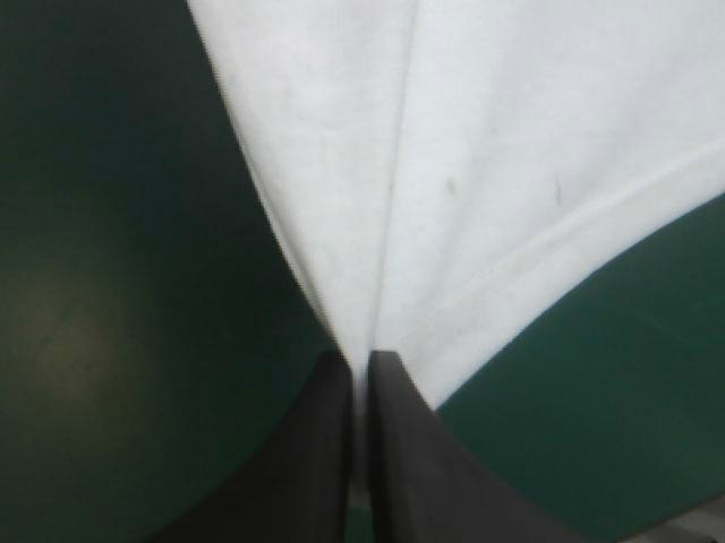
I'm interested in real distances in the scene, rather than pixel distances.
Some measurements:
- point-to-point distance pixel (578, 423)–pixel (568, 387): 0.7 inches
- pixel (578, 423) distance to camera: 10.1 inches
- depth of pixel (192, 33): 8.7 inches
- true distance pixel (95, 57) to pixel (632, 359): 10.2 inches
